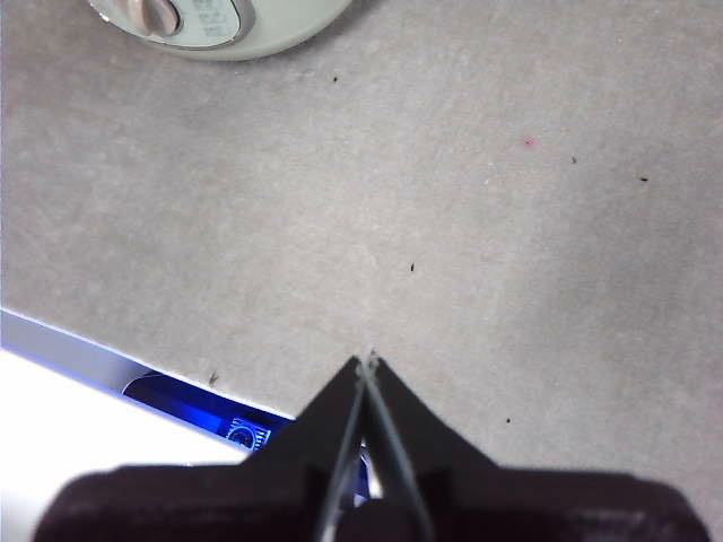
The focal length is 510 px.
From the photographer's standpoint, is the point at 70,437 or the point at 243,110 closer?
the point at 70,437

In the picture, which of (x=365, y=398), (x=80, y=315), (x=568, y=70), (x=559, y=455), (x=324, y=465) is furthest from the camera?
(x=568, y=70)

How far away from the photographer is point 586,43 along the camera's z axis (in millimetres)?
406

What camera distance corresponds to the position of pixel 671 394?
0.348m

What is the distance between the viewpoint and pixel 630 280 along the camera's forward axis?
36.5cm

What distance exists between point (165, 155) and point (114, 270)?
97 mm

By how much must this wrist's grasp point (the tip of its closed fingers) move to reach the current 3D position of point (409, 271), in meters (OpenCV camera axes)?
(0.029, -0.024, 0.240)

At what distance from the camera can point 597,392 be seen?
1.147 feet

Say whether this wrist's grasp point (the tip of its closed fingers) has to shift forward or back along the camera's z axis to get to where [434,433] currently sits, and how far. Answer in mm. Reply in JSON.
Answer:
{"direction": "back", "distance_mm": 44}

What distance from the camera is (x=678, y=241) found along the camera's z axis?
1.216 ft

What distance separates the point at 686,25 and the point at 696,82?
5.2cm

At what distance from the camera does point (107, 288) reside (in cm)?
37.7

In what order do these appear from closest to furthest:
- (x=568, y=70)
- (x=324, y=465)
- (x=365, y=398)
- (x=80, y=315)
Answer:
(x=324, y=465) < (x=365, y=398) < (x=80, y=315) < (x=568, y=70)

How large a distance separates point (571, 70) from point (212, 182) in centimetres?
29.3

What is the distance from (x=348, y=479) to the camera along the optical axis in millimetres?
98

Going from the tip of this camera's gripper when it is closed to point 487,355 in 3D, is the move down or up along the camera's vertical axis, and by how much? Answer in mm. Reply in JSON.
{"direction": "down", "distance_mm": 34}

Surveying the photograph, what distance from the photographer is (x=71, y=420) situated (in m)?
0.355

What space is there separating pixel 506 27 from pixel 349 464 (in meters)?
0.407

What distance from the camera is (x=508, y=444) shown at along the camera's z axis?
34.5 cm

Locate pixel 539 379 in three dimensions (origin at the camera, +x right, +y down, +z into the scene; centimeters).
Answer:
(11.7, 7.7, 35.3)

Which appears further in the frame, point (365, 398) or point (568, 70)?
point (568, 70)

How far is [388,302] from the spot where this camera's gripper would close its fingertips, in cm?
23.6

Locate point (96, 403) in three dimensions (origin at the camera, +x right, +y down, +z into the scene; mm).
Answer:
(-191, 94, 358)

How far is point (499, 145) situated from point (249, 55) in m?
0.202

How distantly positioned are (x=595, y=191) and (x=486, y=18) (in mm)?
166

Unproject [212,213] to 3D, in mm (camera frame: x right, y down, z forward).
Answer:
(-120, -42, 388)

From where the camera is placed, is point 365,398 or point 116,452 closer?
point 365,398
